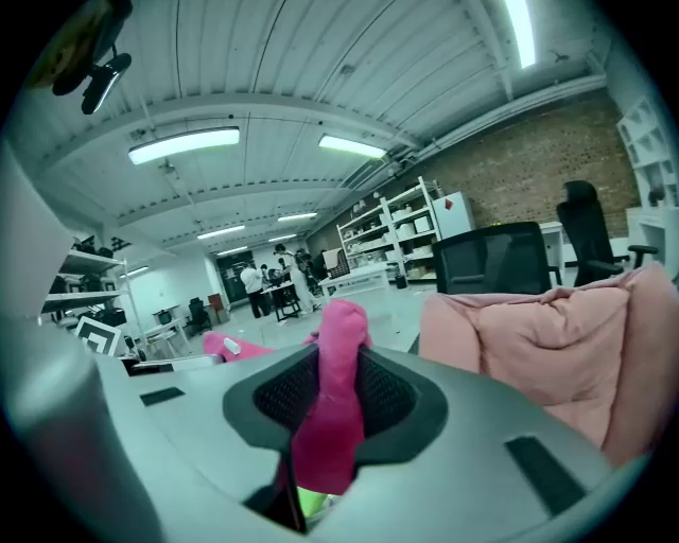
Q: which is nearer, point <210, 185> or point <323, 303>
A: point <210, 185>
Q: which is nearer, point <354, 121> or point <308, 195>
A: point <354, 121>
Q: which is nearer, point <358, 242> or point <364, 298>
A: point <364, 298>
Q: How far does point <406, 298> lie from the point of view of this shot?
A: 2.62 meters
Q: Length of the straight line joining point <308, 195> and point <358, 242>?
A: 1.94 meters
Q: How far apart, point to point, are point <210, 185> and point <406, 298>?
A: 3.96 meters
